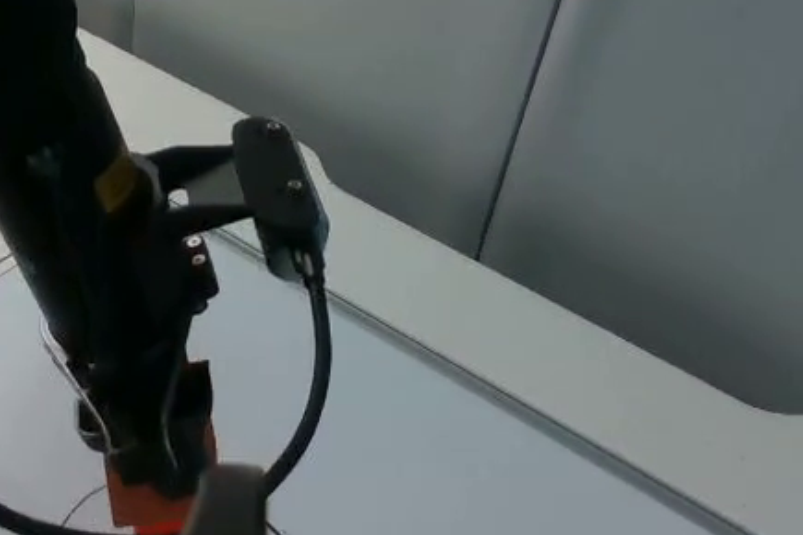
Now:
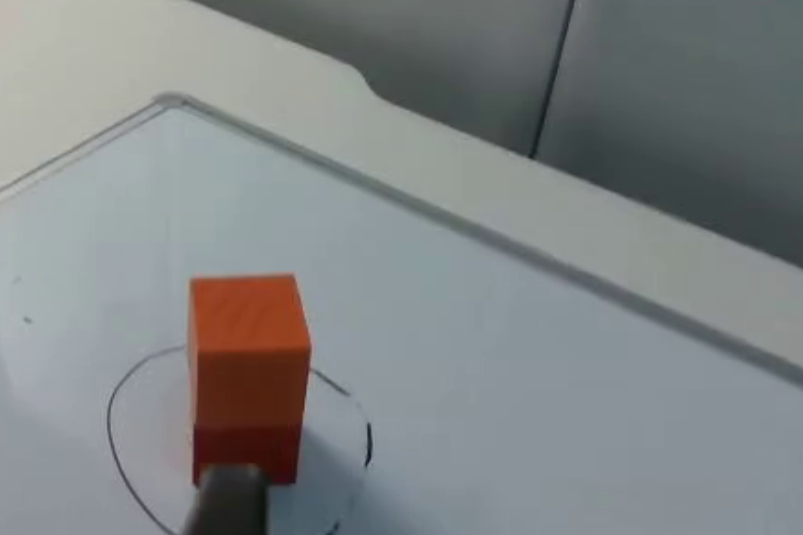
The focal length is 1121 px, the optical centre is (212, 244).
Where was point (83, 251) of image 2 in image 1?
[35, 364]
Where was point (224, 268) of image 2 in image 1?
hidden
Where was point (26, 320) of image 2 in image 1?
out of view
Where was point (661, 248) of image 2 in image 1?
[597, 369]
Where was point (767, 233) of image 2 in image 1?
[700, 347]
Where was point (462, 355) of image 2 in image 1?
[398, 491]
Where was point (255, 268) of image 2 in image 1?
hidden
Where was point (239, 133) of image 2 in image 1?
hidden
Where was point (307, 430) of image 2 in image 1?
out of view
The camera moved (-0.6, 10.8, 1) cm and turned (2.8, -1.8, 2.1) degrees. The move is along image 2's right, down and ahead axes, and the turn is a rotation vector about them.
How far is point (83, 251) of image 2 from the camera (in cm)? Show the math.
Same point in image 1: (35, 364)
Lens distortion: small
With the camera's turn undone = (35, 364) rotated by (-2.8, 1.8, -2.1) degrees = (75, 425)
Shift in y = 425 - 251 = 174 px
Pixels from centre = 425 - 244 = 181 px
Depth = (focal length × move down - pixels from centre × move ahead) / shift = (1121 × 10.8 - 181 × 1) / 174 = (12106.8 - 181) / 174 = 11925.8 / 174 = 68.5 cm
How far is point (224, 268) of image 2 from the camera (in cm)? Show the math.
Same point in image 1: hidden, so can't triangulate
Depth ≈ 67.8 cm
